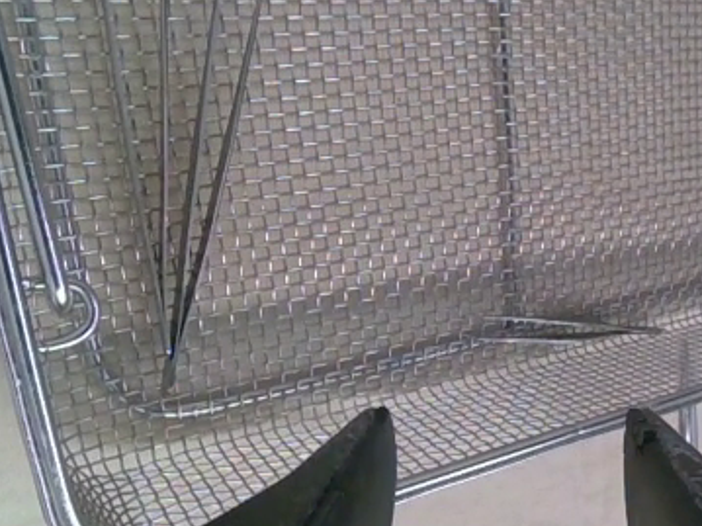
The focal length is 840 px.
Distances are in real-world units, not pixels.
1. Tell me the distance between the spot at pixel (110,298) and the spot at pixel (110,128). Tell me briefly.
Close to 51 mm.
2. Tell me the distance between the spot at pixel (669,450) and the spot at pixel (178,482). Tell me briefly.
Close to 213 mm.
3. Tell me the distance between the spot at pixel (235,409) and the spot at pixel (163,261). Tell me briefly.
Close to 57 mm.
